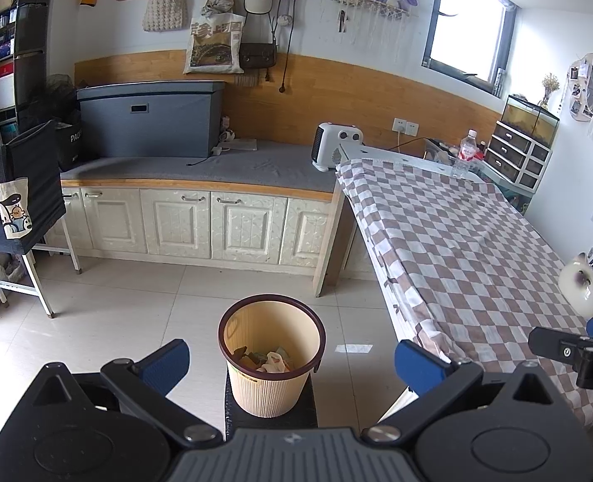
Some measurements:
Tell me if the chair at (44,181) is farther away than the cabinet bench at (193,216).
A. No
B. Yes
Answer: A
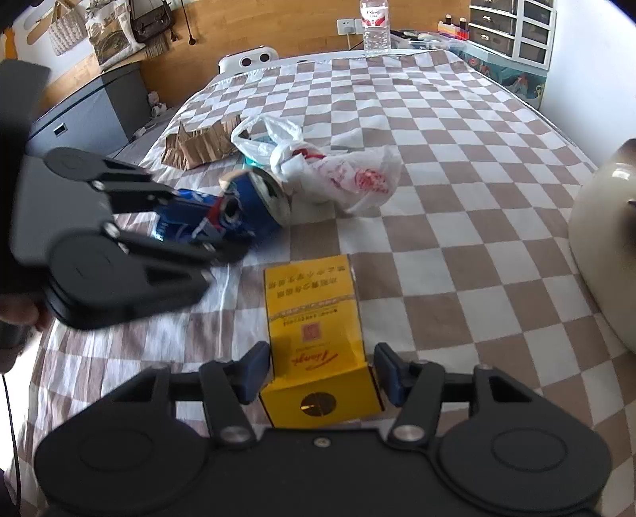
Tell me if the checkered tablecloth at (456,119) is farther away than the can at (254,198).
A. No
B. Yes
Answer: B
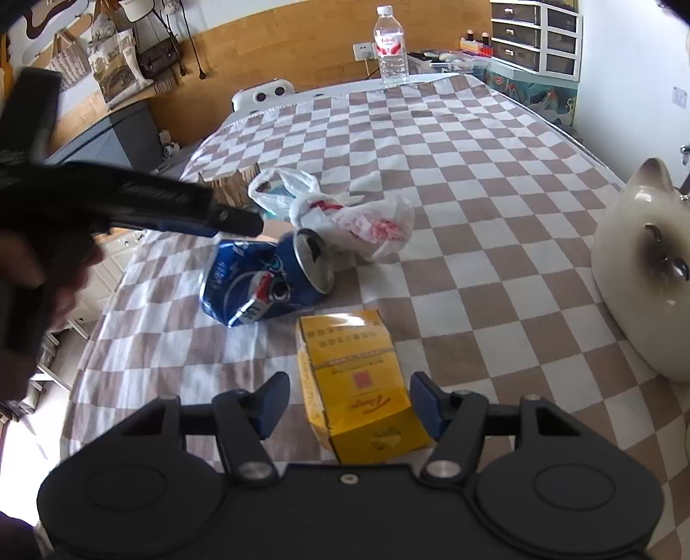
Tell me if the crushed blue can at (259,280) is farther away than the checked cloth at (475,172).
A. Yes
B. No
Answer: B
